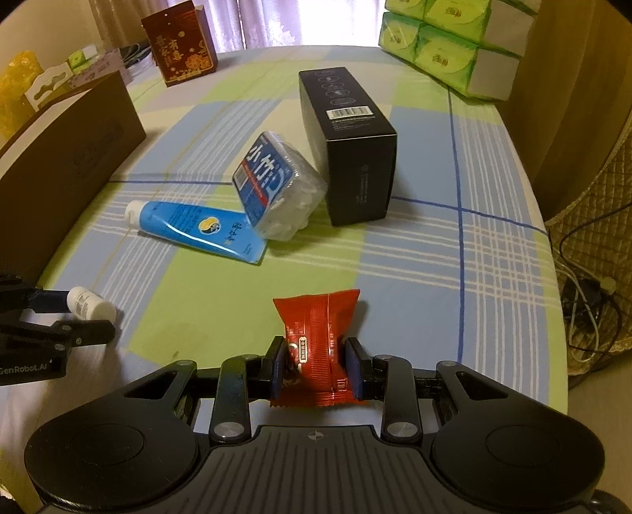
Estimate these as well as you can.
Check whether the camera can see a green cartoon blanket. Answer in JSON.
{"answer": false}
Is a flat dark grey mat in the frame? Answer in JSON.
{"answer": false}
Say how much deeper the blue tube located at <198, 227> sits than pixel <109, 328>. Use millimetres. Answer in JSON.
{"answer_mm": 41}
